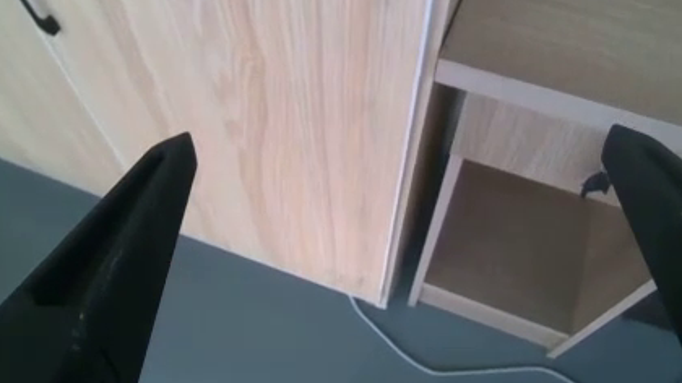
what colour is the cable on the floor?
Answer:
the cable on the floor is white.
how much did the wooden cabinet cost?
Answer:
i can't tell the price of the cabinet from a photo.
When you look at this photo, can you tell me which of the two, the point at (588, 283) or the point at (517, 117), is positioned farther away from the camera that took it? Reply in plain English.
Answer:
Comparing the point at (588, 283) with the point at (517, 117), the object at greater depth is the point at (588, 283).
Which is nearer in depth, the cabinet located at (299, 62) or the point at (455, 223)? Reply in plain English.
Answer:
Between the cabinet located at (299, 62) and the point at (455, 223), the one closer to the camera is the cabinet located at (299, 62).
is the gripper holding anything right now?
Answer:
no, the gripper's jaws are open and there's nothing between them that it appears to be holding.
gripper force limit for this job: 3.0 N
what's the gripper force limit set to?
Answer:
the gripper force limit is set to 3.0 N.
